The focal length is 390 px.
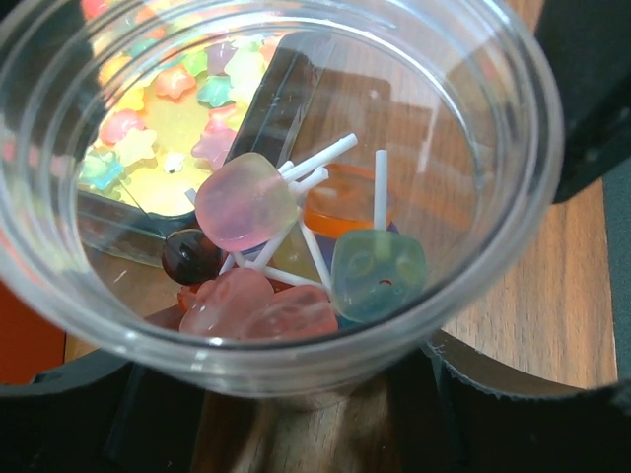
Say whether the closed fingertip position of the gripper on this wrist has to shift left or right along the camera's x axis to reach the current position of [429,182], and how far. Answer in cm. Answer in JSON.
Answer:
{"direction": "right", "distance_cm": 5.9}

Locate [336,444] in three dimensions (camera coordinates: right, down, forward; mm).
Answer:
(5, 71, 132)

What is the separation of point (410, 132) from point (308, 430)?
144 millimetres

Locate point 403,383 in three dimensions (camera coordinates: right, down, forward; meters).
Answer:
(0.024, 0.042, 0.112)

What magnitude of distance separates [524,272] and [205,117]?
16.5cm

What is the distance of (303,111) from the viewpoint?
7.88 inches

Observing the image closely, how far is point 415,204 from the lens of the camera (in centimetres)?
17.5

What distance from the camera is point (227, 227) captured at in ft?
0.294

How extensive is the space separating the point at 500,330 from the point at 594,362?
3.5 centimetres

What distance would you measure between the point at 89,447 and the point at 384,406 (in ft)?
0.325

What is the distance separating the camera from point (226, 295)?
0.279 ft

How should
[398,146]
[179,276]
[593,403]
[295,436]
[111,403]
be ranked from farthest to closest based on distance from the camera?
[398,146] > [295,436] > [179,276] > [111,403] > [593,403]

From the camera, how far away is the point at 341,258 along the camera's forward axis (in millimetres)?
88

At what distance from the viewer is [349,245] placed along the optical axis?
0.289ft

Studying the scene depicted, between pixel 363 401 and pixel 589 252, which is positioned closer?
pixel 363 401

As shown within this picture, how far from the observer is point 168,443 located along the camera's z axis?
9.7cm

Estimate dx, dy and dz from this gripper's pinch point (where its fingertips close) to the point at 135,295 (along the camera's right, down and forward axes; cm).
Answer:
(-7.0, -0.1, 1.2)

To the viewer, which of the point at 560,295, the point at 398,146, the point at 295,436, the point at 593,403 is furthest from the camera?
the point at 398,146

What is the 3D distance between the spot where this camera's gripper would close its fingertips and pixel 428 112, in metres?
0.122

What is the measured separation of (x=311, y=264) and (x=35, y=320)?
0.114 metres

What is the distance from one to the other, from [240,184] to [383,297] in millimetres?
42

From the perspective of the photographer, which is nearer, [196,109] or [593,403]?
[593,403]

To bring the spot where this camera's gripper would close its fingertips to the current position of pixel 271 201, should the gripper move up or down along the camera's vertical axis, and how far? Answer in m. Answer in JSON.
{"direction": "up", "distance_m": 0.034}

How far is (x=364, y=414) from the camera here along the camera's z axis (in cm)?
13.6

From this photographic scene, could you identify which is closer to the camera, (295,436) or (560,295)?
(295,436)

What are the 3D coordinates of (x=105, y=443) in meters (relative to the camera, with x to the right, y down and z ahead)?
(-0.039, 0.037, 0.068)

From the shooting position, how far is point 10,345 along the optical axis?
124 millimetres
